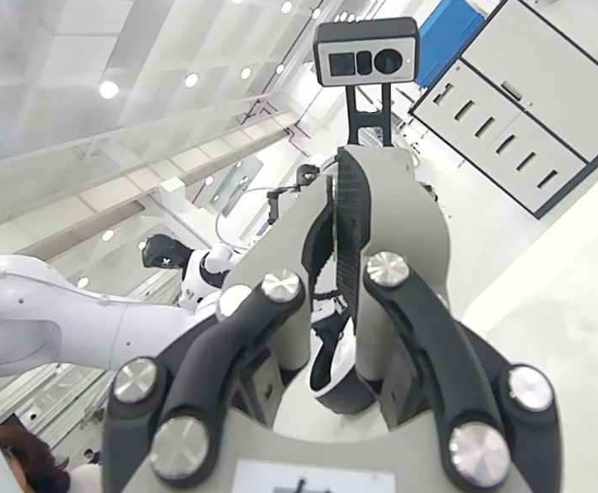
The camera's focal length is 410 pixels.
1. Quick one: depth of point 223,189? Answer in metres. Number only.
6.36
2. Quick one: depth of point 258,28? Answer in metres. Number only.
5.19
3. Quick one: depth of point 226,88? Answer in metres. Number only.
5.65
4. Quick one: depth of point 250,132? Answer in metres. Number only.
6.21
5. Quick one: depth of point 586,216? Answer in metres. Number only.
0.45
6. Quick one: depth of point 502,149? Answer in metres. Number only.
1.95
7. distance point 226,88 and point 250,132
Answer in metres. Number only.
0.82
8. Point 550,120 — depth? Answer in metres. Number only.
1.80
